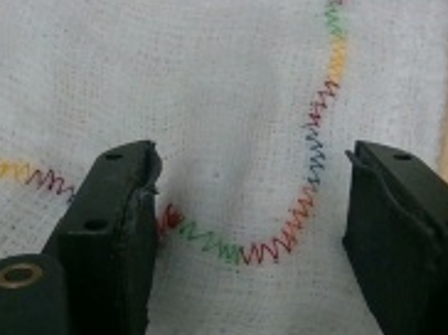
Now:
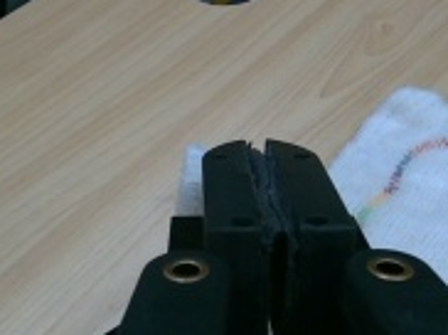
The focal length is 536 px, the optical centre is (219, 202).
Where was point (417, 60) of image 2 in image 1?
out of view
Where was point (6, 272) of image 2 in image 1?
out of view
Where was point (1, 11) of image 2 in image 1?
out of view
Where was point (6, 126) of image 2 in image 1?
out of view
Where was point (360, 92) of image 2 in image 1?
out of view
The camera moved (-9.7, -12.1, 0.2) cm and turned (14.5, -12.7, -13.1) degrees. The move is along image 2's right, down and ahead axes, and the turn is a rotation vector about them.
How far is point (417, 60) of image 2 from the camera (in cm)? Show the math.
Same point in image 1: out of view, so can't triangulate
Estimated depth ≈ 26.7 cm
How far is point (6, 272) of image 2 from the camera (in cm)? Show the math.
Same point in image 1: out of view, so can't triangulate
Estimated depth ≈ 21.2 cm
